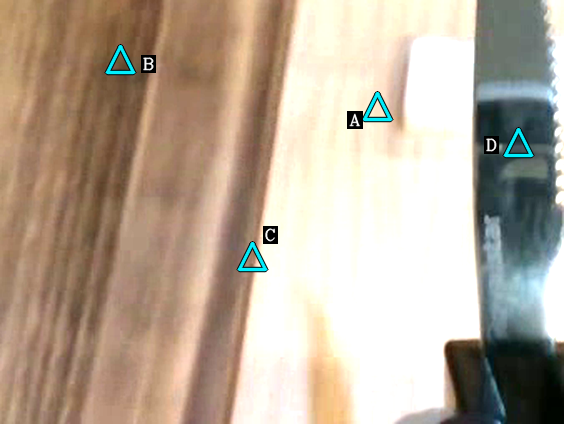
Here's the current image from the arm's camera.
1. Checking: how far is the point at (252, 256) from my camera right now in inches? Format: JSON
{"result_in": 14.5}
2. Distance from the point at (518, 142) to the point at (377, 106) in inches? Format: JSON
{"result_in": 13.2}
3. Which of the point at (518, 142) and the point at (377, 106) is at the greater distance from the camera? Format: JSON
{"result": "point at (377, 106)"}
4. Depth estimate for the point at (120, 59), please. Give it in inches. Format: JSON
{"result_in": 15.8}
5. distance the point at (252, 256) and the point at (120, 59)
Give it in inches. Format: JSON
{"result_in": 3.9}
